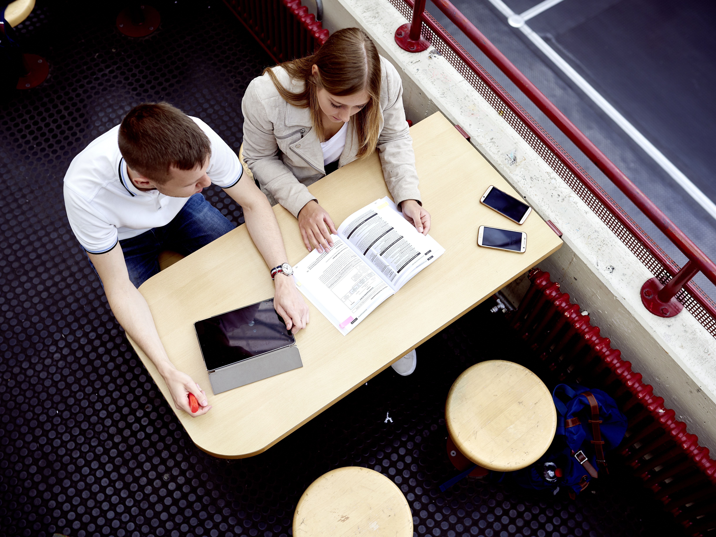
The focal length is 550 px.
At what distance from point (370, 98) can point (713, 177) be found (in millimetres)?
2886

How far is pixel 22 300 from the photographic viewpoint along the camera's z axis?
109 inches

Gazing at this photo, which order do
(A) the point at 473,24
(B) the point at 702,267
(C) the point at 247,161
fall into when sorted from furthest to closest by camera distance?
(A) the point at 473,24, (C) the point at 247,161, (B) the point at 702,267

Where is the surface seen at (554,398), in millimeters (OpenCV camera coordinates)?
(846, 560, 2384)

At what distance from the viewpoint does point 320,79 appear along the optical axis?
1.77 metres

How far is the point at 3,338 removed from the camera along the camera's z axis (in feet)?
8.79

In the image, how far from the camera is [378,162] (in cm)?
214

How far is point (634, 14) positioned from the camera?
429cm

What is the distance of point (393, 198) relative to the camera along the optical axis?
204cm

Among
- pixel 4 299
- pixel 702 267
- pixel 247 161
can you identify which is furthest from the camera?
pixel 4 299

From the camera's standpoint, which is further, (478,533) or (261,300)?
(478,533)

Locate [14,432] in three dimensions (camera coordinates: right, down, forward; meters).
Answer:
(-1.54, 0.74, 2.50)

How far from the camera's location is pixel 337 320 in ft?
5.99

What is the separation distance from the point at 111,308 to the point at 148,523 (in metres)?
1.10

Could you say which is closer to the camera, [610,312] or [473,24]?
[610,312]

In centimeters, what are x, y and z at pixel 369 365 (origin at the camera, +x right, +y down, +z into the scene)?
(4, 31, 176)

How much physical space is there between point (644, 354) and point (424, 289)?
967 millimetres

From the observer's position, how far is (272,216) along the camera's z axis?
6.50 feet

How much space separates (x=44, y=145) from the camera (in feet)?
10.3

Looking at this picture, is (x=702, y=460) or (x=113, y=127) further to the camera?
(x=113, y=127)

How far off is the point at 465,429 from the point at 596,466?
0.76 meters

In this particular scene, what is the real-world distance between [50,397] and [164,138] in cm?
166

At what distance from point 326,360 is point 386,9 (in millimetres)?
1770
